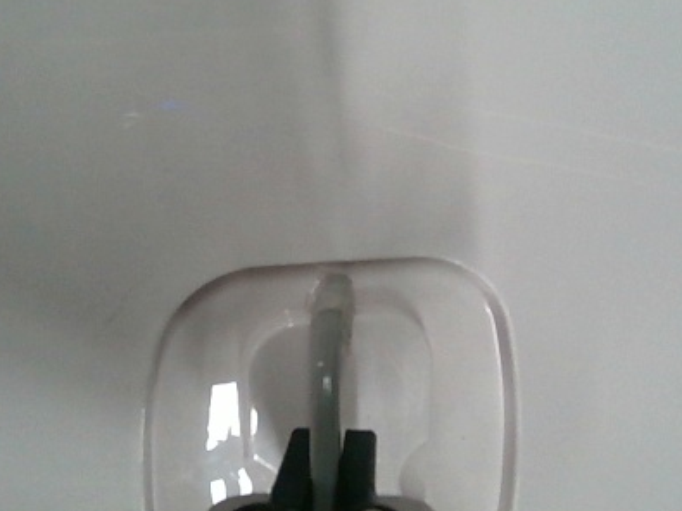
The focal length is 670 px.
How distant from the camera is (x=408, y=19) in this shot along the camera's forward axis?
0.629 ft

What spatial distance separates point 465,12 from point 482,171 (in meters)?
0.049

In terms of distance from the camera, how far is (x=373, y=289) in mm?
216

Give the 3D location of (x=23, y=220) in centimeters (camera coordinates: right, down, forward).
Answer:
(-8.7, -1.0, 18.7)

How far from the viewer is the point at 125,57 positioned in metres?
0.184

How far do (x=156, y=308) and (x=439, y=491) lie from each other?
116mm

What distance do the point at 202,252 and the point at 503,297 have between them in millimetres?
100

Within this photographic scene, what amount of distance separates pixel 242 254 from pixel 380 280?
4.5cm

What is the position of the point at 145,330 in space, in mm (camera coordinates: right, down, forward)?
(-58, 22, 202)

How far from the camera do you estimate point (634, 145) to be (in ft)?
0.711

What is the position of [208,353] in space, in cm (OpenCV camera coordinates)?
(-4.0, 3.0, 20.7)

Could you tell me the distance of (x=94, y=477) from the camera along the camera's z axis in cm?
20.6

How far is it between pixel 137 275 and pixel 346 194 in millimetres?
66

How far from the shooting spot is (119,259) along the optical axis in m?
0.195

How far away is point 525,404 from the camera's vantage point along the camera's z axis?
23.5cm

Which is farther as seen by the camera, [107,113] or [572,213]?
[572,213]

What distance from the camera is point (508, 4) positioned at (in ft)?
0.648

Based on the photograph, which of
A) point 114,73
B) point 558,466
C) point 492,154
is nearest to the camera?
point 114,73

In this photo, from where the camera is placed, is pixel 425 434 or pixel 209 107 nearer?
pixel 209 107

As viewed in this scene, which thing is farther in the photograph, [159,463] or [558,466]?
[558,466]

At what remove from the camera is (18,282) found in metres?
0.190

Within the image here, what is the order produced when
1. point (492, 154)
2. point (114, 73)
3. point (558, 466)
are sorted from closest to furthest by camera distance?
point (114, 73) → point (492, 154) → point (558, 466)

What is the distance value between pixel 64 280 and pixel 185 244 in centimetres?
3.5
